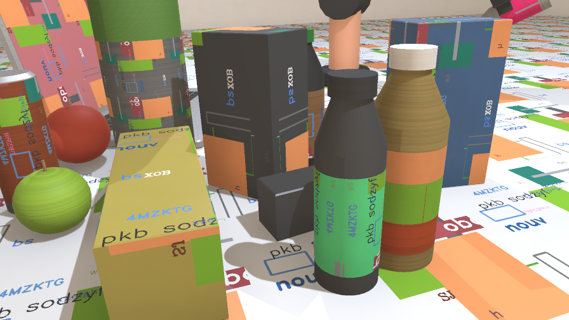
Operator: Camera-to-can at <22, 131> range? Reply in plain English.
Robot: The camera is 36.1 centimeters from the can at <22, 131>.
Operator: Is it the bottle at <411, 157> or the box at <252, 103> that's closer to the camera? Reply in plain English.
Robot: The bottle, I think.
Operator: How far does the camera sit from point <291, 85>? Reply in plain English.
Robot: It's about 37.9 centimeters away.
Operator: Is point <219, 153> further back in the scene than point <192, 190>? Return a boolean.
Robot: True
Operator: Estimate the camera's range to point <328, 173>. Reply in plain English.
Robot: Point <328, 173> sits about 24.7 centimeters away.
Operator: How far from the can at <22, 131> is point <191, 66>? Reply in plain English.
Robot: Just about 90.3 centimeters.
